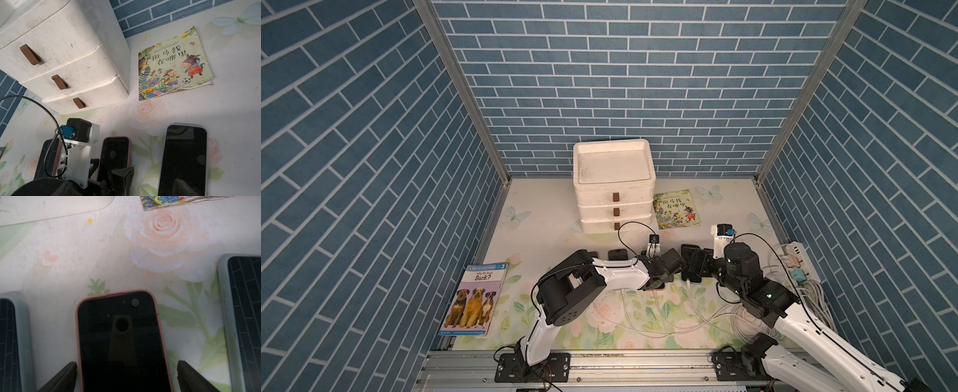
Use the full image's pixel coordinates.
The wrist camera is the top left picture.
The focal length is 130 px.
range to the picture book at 172,62 from gripper tips: 353 mm.
